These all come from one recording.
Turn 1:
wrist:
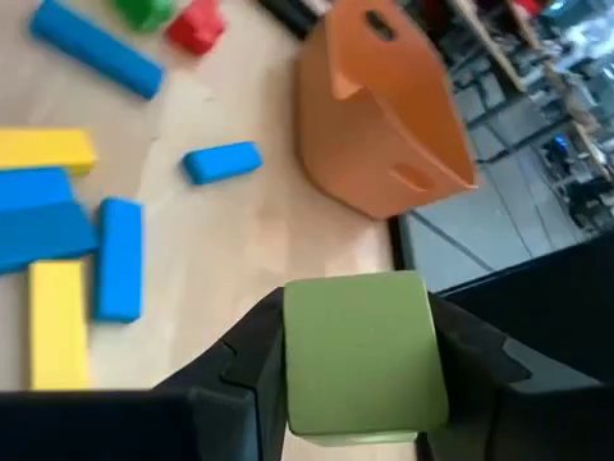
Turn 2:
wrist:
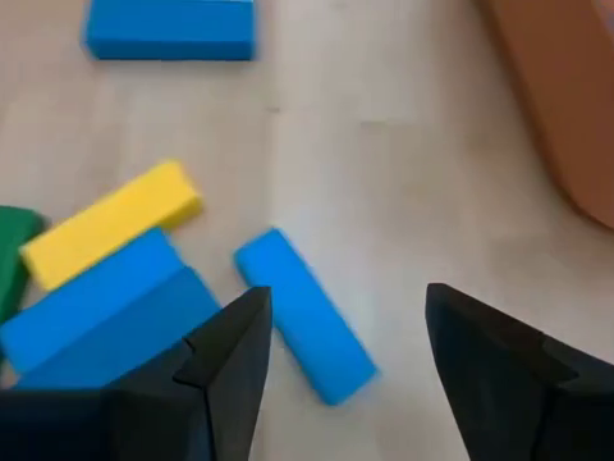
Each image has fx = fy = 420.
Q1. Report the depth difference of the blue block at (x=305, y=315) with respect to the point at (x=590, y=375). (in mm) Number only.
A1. 110

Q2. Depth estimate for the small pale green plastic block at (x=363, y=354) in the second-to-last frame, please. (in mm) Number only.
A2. 80

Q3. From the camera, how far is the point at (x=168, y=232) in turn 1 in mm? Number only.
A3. 296

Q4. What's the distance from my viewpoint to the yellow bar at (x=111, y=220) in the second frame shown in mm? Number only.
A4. 181

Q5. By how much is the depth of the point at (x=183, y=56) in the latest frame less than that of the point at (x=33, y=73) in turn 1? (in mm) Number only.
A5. 48

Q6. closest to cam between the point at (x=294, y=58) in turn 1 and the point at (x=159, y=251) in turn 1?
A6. point at (x=159, y=251) in turn 1

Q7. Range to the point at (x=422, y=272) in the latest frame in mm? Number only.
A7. 197

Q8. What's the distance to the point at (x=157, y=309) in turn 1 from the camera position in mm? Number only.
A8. 266

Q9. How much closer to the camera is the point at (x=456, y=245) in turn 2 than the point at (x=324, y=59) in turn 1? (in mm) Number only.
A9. 251

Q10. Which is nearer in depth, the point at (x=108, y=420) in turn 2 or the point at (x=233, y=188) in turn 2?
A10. point at (x=108, y=420) in turn 2

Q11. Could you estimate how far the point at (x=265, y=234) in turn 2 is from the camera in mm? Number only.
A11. 184

